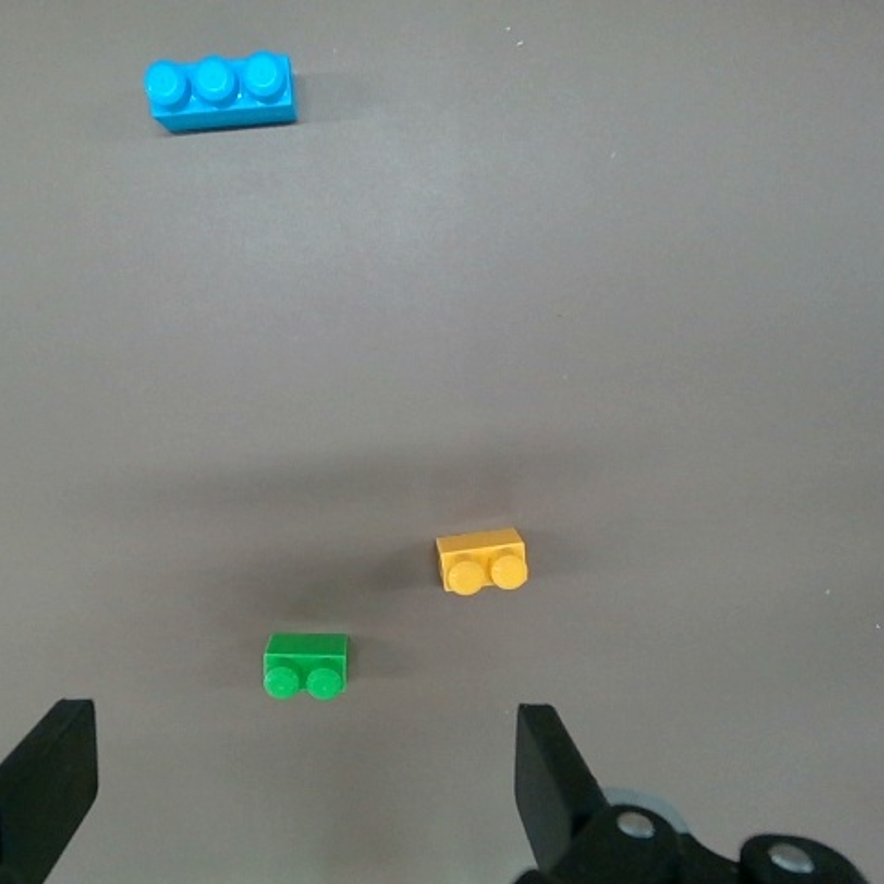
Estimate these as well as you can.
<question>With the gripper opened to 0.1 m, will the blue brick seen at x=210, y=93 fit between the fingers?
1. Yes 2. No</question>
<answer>1</answer>
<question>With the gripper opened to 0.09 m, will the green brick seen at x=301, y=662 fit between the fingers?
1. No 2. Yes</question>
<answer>2</answer>
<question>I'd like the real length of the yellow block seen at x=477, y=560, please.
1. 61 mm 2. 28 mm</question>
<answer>1</answer>
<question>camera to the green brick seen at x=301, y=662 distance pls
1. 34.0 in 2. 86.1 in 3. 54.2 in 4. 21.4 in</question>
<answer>4</answer>
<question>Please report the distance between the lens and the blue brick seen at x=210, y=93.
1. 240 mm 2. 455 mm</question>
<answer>2</answer>
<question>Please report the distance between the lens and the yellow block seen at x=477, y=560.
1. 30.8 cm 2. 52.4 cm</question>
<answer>2</answer>
